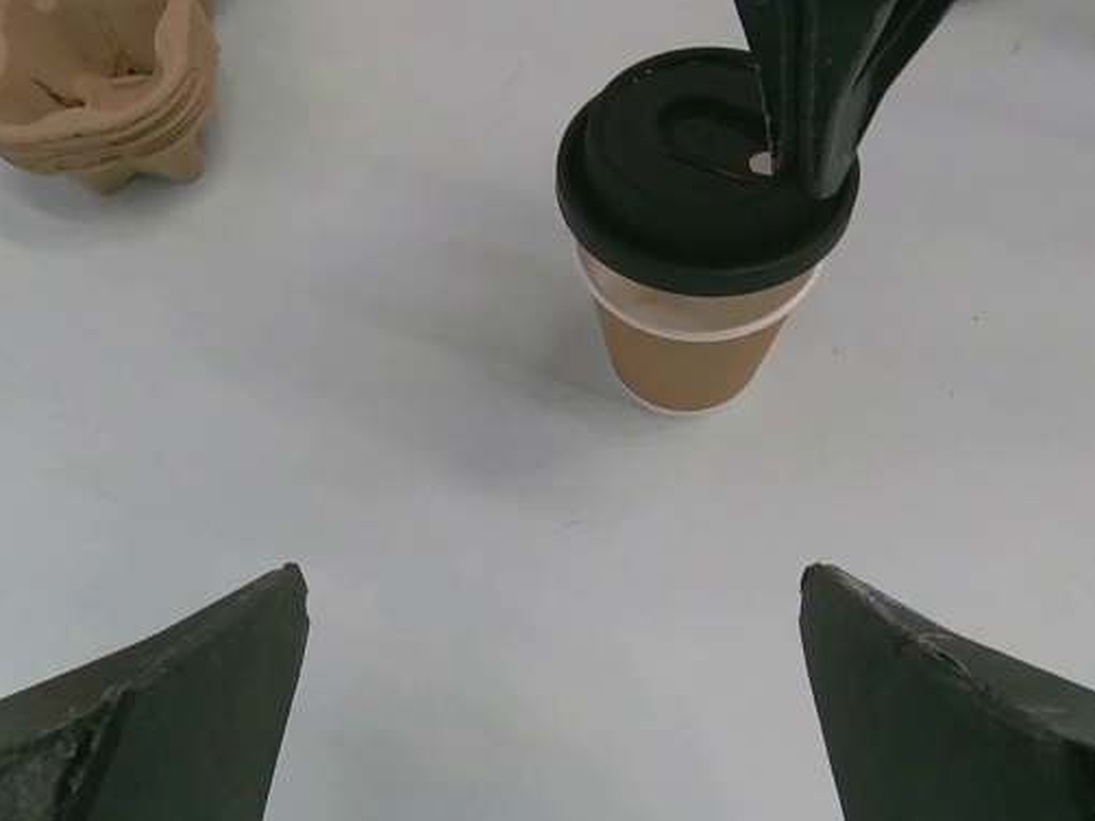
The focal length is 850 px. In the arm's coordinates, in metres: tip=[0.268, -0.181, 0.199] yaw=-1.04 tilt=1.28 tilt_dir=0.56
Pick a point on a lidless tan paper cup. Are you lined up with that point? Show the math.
Lidless tan paper cup: at (686, 353)
Going straight down, the gripper lands at: (601, 727)
Offset right in the image ≈ 0.037 m
Offset up in the image ≈ 0.116 m
Image right, in the arm's axes = (cos(yaw), sin(yaw)) = (cos(-1.04), sin(-1.04)) = (0.506, -0.862)
Image up, in the arm's axes = (-sin(yaw), cos(yaw)) = (0.862, 0.506)
Move = offset right * image right + offset up * image up = 0.037 * (0.506, -0.862) + 0.116 * (0.862, 0.506) = (0.119, 0.027) m
New position = tip + move = (0.268, -0.181) + (0.119, 0.027) = (0.387, -0.154) m
Length of the move = sqrt(0.119^2 + 0.027^2) = 0.122 m
Lined up (within 0.02 m)? 0.122 >= 0.02, so no
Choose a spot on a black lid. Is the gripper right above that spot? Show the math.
Black lid: at (671, 192)
Going straight down, the gripper lands at: (601, 727)
Offset right in the image ≈ 0.030 m
Offset up in the image ≈ 0.124 m
Image right, in the arm's axes = (cos(yaw), sin(yaw)) = (cos(-1.04), sin(-1.04)) = (0.506, -0.862)
Image up, in the arm's axes = (-sin(yaw), cos(yaw)) = (0.862, 0.506)
Move = offset right * image right + offset up * image up = 0.030 * (0.506, -0.862) + 0.124 * (0.862, 0.506) = (0.122, 0.037) m
New position = tip + move = (0.268, -0.181) + (0.122, 0.037) = (0.390, -0.144) m
Length of the move = sqrt(0.122^2 + 0.037^2) = 0.127 m
Lined up (within 0.02 m)? 0.127 >= 0.02, so no
